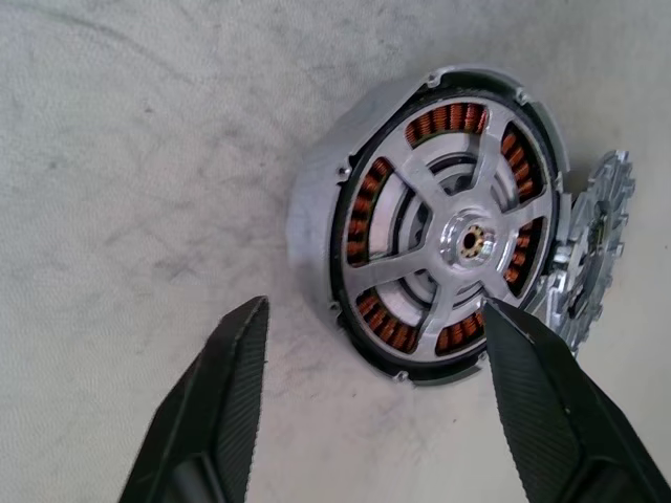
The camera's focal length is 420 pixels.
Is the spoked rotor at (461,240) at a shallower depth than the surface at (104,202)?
no

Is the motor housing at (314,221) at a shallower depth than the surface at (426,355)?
yes

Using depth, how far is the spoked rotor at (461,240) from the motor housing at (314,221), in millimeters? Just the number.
45

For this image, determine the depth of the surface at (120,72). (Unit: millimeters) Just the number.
94

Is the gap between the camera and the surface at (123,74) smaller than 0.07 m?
no

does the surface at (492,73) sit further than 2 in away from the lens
yes

